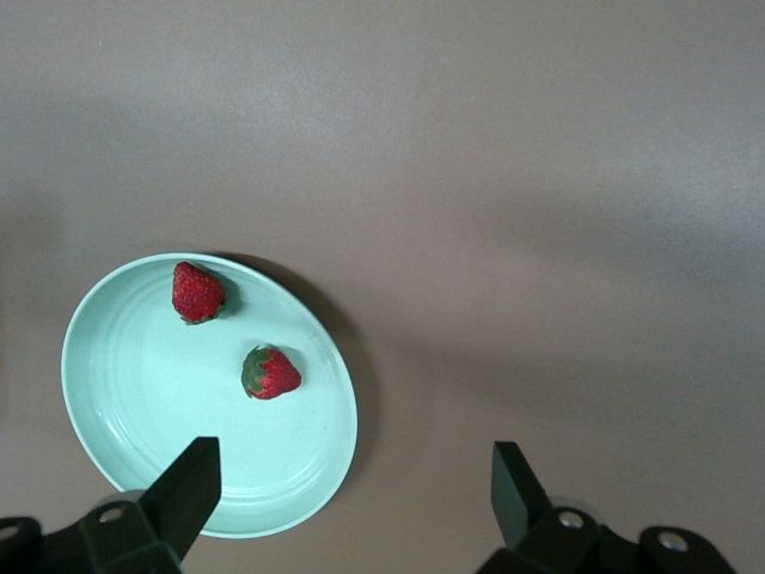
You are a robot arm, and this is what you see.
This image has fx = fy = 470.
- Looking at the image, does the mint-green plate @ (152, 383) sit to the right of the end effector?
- no
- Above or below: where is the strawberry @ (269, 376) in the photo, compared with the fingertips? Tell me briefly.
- The strawberry @ (269, 376) appears above the fingertips in the photo.
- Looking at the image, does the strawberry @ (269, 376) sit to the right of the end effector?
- no
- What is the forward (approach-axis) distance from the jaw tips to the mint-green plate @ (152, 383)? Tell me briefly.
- 156 millimeters from the fingertips.
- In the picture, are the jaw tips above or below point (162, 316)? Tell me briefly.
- The jaw tips appear below point (162, 316) in the picture.
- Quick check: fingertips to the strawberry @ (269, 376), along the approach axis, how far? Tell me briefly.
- 111 millimeters along the approach axis.
